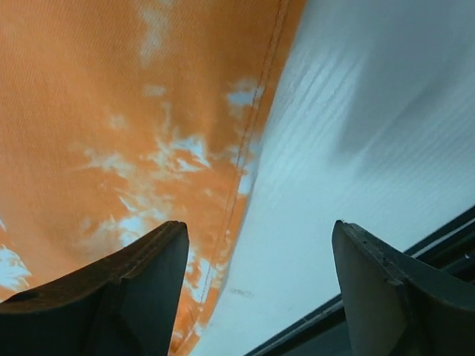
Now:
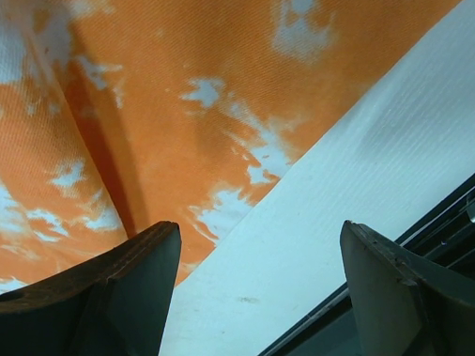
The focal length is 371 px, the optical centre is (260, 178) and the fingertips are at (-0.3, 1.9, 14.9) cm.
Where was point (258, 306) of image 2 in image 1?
[251, 300]
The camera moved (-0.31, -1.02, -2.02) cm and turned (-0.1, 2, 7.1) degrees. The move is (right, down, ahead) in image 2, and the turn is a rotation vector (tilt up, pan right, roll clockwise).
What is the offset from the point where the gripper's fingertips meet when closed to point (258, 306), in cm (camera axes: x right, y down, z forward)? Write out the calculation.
In image 1: (251, 300)
Lens distortion: small
Without the rotation = (251, 300) rotated by (0.1, -2, -7.1) degrees = (253, 300)
Parallax in y = 300 - 306 = -6 px, too small to triangulate
Estimated depth ~ 30.9 cm
Right of the camera = (x - centre x) * depth / focal length = (258 - 260) * 30.9 / 371 = -0.2 cm
Down from the camera = (y - centre y) * depth / focal length = (306 - 178) * 30.9 / 371 = 10.7 cm
From the fingertips = (right, down, depth) - fingertips = (-0.2, 10.7, 30.9) - (-0.3, 1.9, 14.9) = (0.1, 8.8, 16.0) cm
Would closing now pinch that exact spot? no
